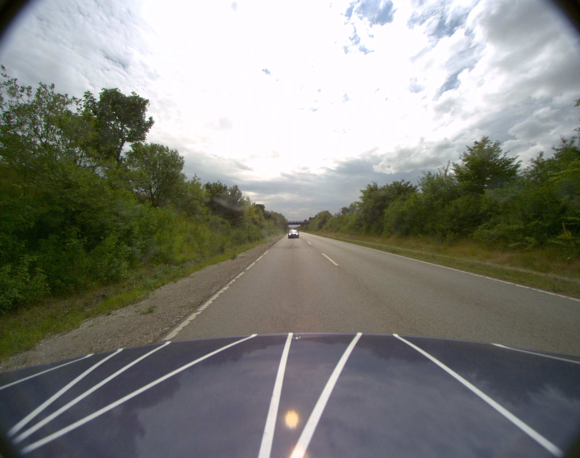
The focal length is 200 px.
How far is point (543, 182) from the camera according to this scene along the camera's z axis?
9.69 m

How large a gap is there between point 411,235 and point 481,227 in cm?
569

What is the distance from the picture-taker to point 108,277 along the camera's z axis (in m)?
6.46

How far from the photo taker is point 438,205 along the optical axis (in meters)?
14.1

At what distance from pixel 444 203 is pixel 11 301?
64.3 ft

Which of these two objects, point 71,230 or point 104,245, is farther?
point 104,245

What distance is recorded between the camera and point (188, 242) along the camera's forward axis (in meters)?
13.3

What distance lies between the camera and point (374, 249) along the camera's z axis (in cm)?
1436

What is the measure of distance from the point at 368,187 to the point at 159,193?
997 inches

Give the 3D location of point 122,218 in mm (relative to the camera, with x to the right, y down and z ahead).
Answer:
(-5633, -435, 6815)

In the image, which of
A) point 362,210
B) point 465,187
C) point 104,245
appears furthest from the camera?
point 362,210

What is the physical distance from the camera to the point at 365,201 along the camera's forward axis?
29.8 meters

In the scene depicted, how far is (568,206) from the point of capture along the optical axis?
7.68 meters

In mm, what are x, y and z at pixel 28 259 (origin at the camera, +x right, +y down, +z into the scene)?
(-6401, 679, 4971)

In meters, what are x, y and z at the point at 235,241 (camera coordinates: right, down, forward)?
(-5.67, 1.08, 20.67)

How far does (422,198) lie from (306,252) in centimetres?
992

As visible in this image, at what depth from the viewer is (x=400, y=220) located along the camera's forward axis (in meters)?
18.8

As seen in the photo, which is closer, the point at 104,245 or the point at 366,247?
the point at 104,245

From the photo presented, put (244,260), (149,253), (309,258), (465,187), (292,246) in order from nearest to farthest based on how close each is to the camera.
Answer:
1. (149,253)
2. (309,258)
3. (244,260)
4. (465,187)
5. (292,246)

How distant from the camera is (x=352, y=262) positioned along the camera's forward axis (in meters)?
9.46

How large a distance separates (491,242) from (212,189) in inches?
1010

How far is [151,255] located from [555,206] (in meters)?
16.7

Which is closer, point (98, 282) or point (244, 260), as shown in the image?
point (98, 282)
